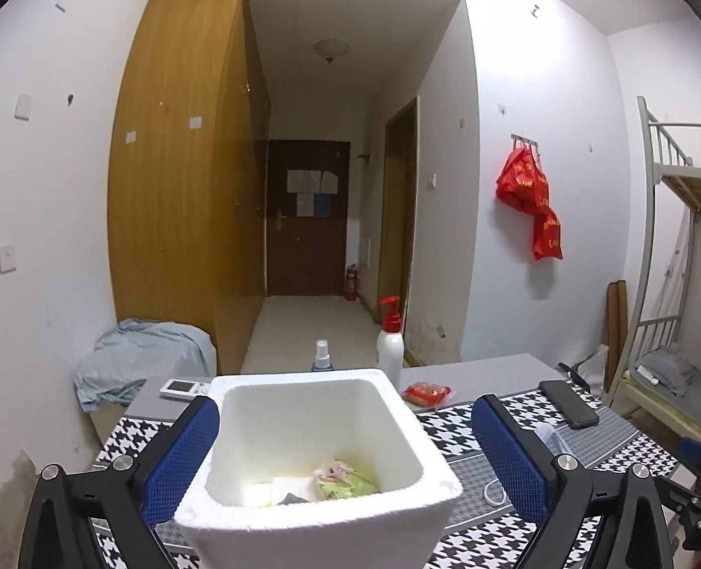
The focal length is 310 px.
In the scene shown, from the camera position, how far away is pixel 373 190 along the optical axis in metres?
3.266

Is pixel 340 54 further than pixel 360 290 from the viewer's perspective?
No

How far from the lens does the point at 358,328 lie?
2962 millimetres

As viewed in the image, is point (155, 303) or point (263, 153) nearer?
point (155, 303)

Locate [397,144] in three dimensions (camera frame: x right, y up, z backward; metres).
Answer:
(0.448, 1.326, -2.656)

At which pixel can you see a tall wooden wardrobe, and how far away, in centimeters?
[183,186], 122.6 centimeters

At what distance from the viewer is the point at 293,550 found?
0.125 m

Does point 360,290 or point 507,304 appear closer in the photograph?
point 507,304

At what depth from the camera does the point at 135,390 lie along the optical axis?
877 mm

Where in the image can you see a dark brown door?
(308, 221)

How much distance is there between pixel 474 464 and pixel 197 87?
5.587 ft

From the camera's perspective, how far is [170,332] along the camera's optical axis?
1242 mm

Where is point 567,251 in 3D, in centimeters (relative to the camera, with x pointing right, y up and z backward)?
(135.0, 23.4, -155.1)

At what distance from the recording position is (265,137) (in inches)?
124.69

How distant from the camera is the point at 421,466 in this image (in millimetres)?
174

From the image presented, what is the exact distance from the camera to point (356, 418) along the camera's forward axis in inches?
11.56

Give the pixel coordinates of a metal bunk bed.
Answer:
[690,261]

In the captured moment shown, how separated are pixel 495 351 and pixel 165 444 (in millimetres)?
1794

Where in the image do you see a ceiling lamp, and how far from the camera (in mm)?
[331, 51], 2060 mm

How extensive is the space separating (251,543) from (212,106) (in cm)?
155.8

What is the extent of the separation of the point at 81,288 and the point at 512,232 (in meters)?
2.114
